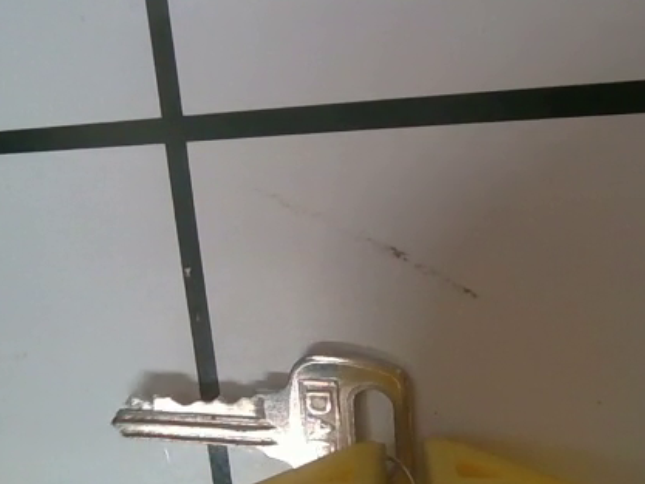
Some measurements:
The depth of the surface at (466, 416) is 3.5 in.
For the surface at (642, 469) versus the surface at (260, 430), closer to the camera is the surface at (642, 469).
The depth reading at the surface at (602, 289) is 3.1 in.
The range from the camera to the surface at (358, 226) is 3.6 in.
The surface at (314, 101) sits 3.5 in from the camera.
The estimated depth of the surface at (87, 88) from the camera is 4.1 in.
